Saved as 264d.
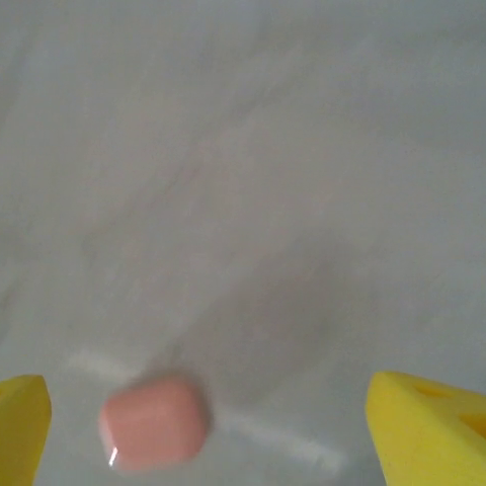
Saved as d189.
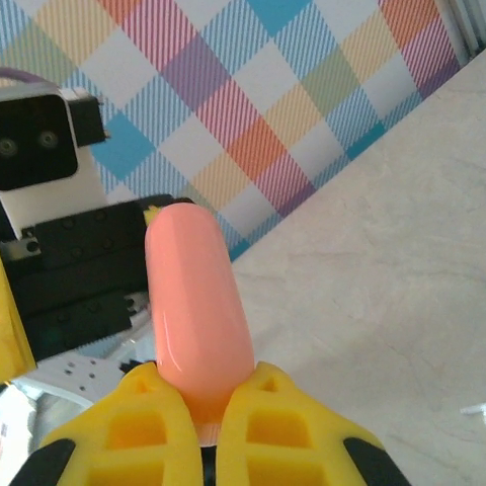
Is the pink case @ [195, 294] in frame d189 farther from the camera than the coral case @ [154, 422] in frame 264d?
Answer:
No
